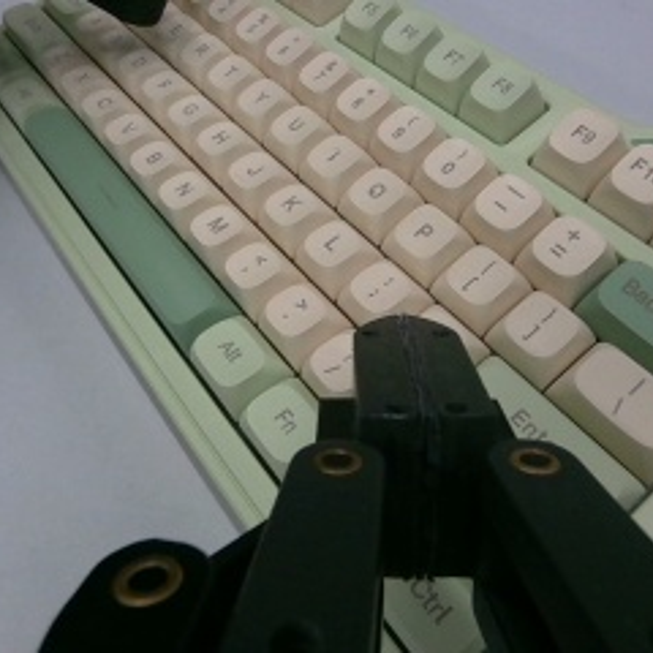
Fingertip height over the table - 5 cm
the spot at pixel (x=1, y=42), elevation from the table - 3 cm
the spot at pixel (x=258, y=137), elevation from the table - 2 cm
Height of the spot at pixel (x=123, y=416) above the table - 0 cm
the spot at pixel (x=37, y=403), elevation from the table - 0 cm
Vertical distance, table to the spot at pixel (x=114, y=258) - 2 cm
